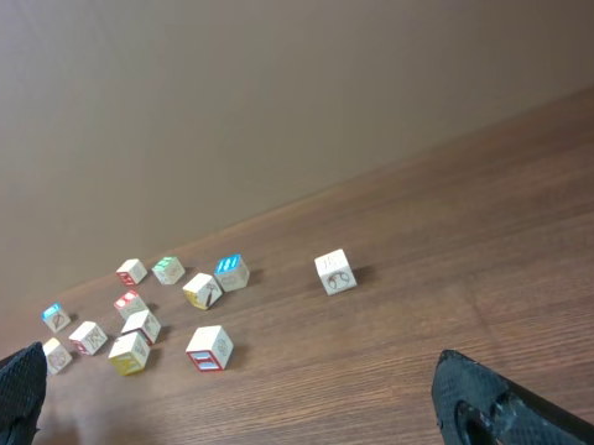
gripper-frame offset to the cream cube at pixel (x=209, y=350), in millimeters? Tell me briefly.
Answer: Move 29 mm left, 187 mm down and 211 mm forward.
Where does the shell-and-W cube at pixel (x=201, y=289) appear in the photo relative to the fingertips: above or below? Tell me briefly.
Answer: In the photo, the shell-and-W cube at pixel (x=201, y=289) is above the fingertips.
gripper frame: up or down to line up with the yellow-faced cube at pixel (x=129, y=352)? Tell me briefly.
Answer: It's down.
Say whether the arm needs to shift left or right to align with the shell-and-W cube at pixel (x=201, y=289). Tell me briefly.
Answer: The answer is left.
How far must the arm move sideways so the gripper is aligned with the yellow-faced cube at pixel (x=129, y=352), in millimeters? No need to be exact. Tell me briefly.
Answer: Approximately 119 mm left.
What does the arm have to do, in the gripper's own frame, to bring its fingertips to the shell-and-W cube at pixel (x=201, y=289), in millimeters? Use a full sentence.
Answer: Move the gripper 48 mm left, 198 mm down and 324 mm forward.
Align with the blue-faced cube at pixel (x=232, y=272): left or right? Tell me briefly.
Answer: left
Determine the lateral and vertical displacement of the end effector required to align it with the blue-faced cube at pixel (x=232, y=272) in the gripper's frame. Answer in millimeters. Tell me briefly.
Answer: Go 12 mm left and 180 mm down.
